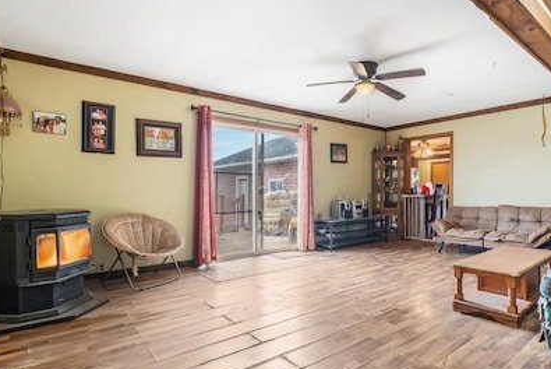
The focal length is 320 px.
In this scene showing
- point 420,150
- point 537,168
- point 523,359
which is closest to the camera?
point 523,359

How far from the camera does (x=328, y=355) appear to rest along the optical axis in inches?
81.2

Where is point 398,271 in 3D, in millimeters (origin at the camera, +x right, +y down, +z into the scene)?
(1652, 1156, 4055)

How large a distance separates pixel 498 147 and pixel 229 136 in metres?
4.77

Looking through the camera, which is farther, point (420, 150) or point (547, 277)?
point (420, 150)

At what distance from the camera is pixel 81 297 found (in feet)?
11.1

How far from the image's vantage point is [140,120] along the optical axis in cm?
457

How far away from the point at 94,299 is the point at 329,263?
2895 millimetres

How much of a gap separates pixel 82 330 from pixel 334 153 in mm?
5041

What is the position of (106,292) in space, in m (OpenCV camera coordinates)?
(-1.72, 1.15, 3.67)

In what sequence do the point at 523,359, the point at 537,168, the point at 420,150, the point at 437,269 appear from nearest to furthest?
the point at 523,359 < the point at 437,269 < the point at 537,168 < the point at 420,150

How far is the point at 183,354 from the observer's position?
7.32ft

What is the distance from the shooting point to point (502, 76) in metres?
3.88

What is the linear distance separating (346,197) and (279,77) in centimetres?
333

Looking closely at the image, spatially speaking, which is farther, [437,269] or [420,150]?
[420,150]

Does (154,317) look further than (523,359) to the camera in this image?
Yes

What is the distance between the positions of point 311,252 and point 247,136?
7.53 feet

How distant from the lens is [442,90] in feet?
14.9

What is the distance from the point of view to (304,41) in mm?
3234

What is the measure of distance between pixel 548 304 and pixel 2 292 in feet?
13.6

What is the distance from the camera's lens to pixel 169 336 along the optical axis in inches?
99.5

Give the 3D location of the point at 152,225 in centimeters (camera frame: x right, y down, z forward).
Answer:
(-152, 54, 444)

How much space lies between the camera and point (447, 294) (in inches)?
121
